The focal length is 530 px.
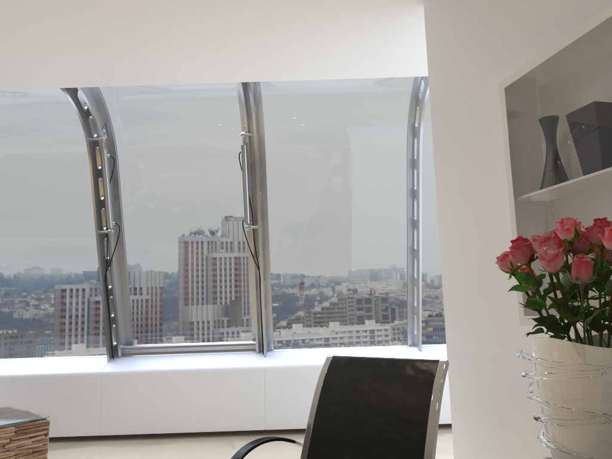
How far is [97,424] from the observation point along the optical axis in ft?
16.2

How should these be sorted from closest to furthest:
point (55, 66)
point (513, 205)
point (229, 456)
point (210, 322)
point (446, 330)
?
point (513, 205), point (446, 330), point (55, 66), point (229, 456), point (210, 322)

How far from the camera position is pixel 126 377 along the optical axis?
500 cm

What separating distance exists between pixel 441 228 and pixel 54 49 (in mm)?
2704

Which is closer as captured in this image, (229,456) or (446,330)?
(446,330)

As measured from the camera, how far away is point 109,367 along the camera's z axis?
509 centimetres

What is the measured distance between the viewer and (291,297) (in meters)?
5.46

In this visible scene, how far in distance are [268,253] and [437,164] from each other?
2.75m

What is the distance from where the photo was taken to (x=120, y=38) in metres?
3.33

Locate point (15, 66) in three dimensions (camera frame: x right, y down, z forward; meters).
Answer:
(-2.01, -1.13, 3.67)

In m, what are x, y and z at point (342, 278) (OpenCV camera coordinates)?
(0.37, 0.51, 5.44)

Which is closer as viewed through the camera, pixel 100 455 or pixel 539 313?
pixel 539 313

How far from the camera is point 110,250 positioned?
514 centimetres

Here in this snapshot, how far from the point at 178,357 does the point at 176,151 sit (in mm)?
2042

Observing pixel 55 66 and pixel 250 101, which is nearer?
pixel 55 66

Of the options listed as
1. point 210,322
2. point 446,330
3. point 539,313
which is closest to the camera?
point 539,313

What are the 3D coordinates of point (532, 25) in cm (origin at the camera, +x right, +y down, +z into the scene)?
(90, -81, 212)

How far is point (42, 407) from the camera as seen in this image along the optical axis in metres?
4.96

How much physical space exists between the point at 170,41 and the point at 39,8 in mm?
754

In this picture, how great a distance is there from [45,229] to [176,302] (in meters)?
1.49

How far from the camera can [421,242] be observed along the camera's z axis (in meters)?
5.08

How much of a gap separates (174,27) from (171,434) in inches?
148

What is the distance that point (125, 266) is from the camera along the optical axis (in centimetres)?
536
